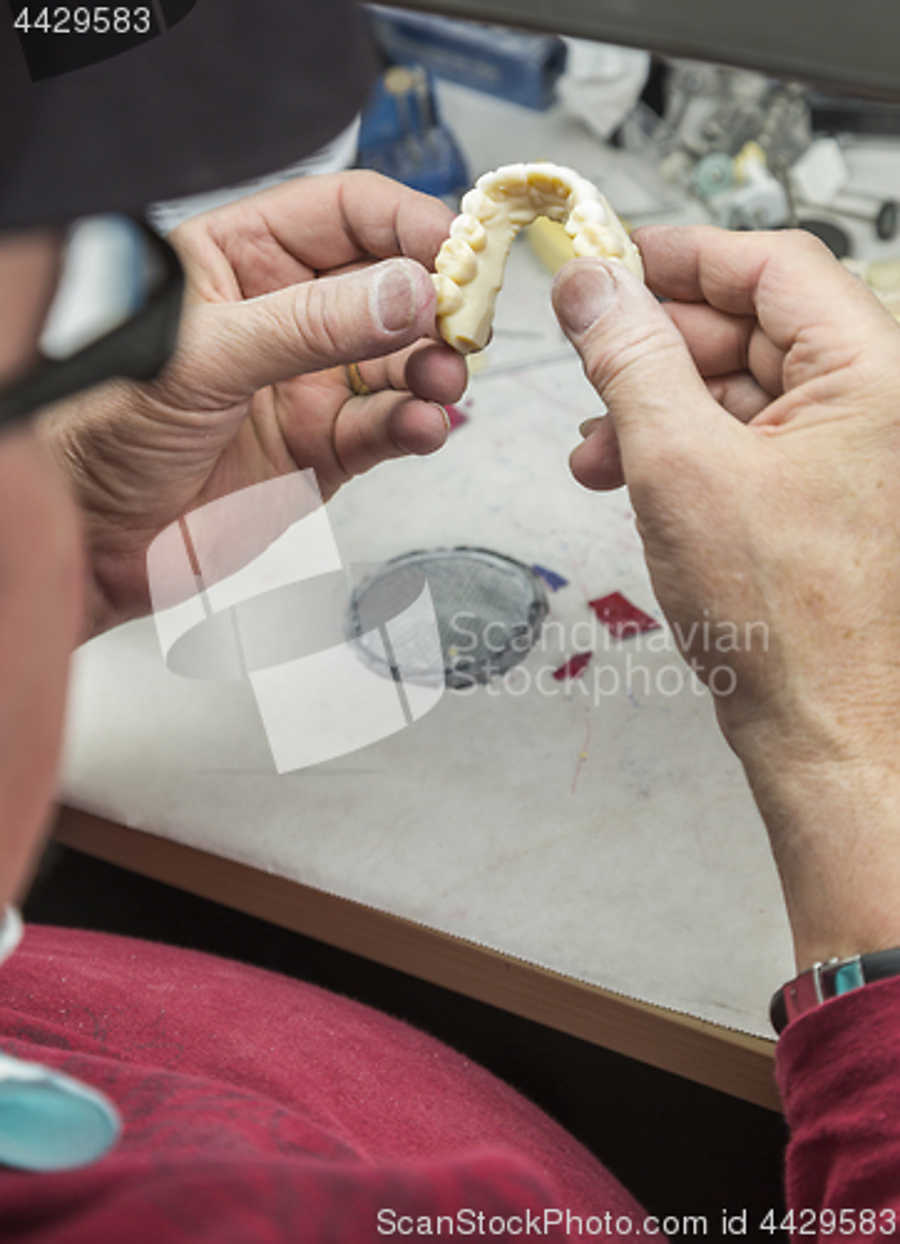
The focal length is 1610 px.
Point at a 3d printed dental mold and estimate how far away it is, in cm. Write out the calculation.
Location: (498, 232)
Opposite edges: (438, 297), (592, 187)
Apparent size = √((592 - 438)² + (297 - 187)²) = 189 px
Physical size ≈ 4.8 cm
Depth = focal length · physical size / apparent size = 1610 · 4.8 / 189 = 40.9 cm
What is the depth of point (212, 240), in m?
0.460
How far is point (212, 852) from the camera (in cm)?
42.6
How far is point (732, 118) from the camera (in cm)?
60.1
